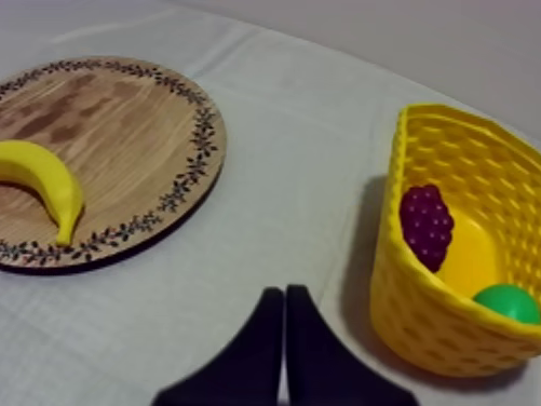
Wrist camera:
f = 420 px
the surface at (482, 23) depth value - 51 centimetres
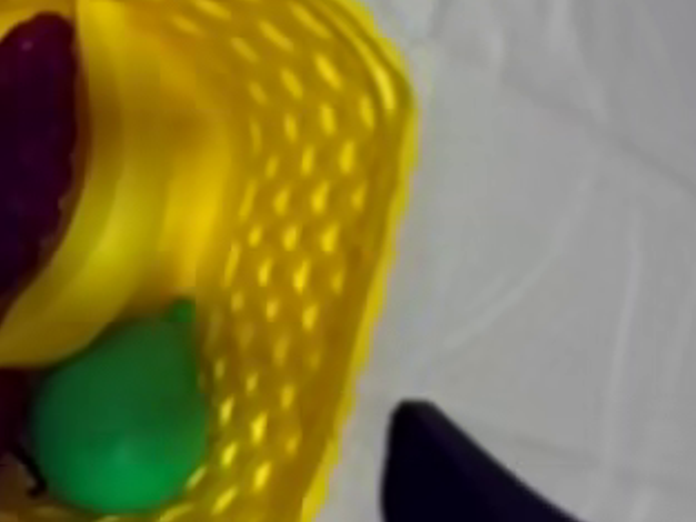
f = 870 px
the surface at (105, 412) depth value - 28 centimetres
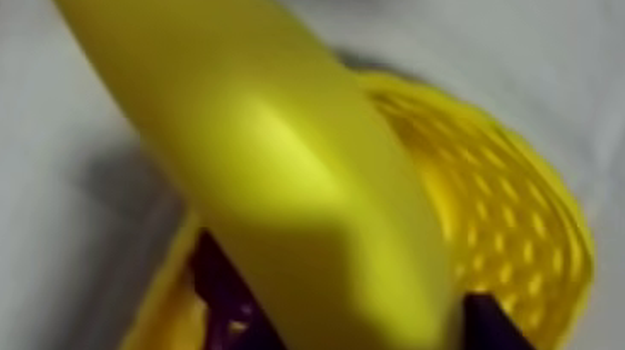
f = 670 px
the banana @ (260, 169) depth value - 9 centimetres
